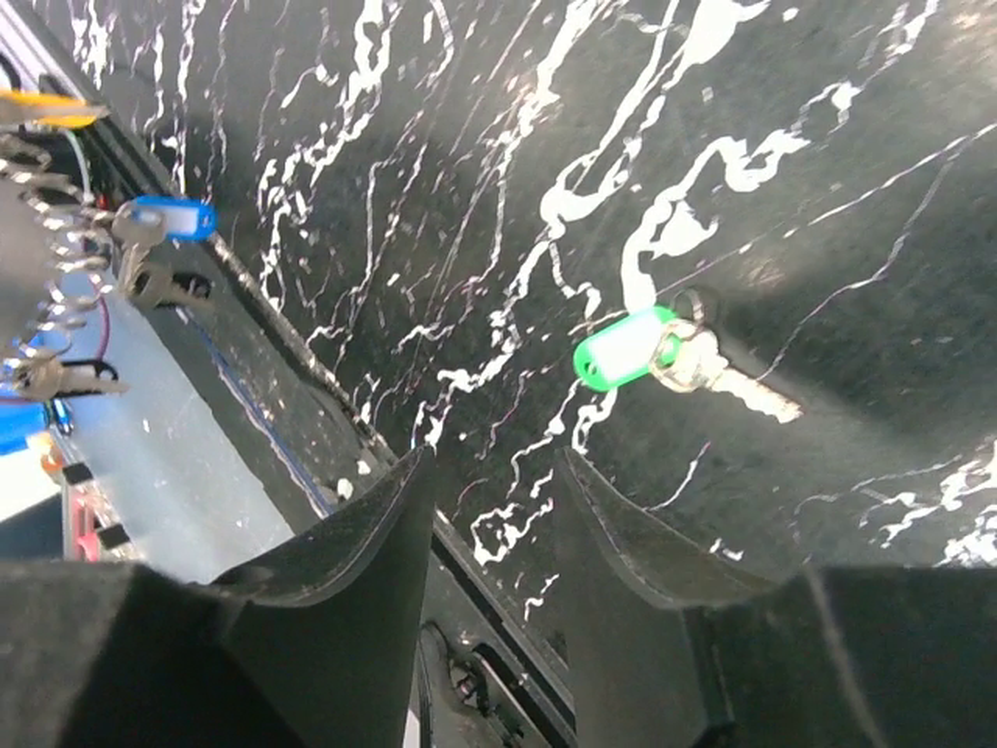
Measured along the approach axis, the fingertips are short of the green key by 3.0 inches.
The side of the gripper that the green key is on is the right.
